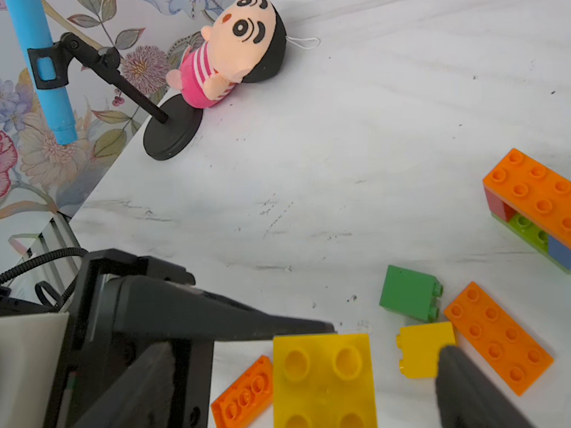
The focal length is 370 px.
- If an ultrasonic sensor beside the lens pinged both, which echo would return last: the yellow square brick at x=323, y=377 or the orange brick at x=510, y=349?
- The orange brick
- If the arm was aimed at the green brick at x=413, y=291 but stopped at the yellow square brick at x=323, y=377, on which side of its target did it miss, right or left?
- Left
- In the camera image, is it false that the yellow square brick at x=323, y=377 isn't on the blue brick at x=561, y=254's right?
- No
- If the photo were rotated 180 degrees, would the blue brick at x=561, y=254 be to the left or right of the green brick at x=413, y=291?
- Left
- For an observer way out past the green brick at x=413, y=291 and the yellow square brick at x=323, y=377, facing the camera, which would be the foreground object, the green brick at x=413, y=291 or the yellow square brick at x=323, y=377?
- The green brick
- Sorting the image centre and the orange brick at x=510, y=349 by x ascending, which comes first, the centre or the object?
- The centre
